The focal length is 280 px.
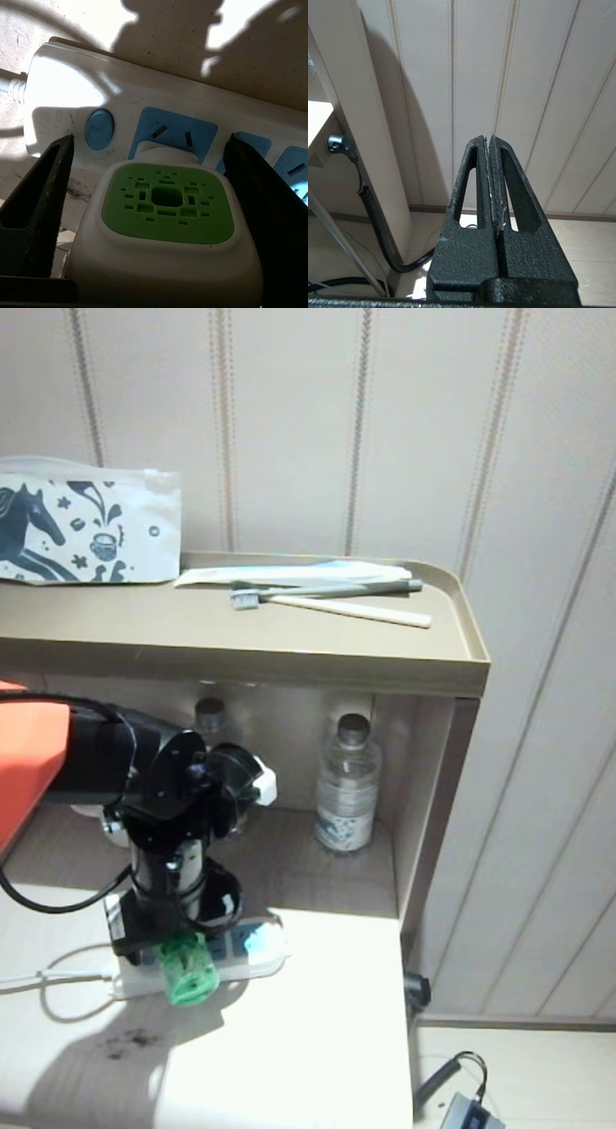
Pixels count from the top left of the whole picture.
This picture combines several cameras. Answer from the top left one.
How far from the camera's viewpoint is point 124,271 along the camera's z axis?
2.60 inches

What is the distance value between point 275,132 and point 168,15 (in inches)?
2.82

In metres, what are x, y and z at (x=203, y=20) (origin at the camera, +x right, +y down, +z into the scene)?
(0.022, -0.060, 0.128)

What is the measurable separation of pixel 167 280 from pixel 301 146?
0.321 ft

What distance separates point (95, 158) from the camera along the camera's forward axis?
137 millimetres

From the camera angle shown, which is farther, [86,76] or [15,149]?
[15,149]

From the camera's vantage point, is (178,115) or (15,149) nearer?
(178,115)

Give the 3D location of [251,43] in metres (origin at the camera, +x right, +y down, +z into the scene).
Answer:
(0.045, -0.051, 0.133)

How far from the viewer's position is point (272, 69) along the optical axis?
140mm

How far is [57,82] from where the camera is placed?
11.8cm

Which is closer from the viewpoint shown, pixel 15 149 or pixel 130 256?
pixel 130 256

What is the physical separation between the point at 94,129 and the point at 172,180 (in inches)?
2.09

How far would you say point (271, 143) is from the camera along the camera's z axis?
5.18 inches

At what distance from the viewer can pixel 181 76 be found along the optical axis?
142mm

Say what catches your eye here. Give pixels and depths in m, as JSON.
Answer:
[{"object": "power strip", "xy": [237, 115], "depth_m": 0.126}]

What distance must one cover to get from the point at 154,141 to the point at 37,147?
0.059 meters

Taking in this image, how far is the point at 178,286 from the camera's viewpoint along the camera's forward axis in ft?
0.218

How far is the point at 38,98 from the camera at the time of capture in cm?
12.2
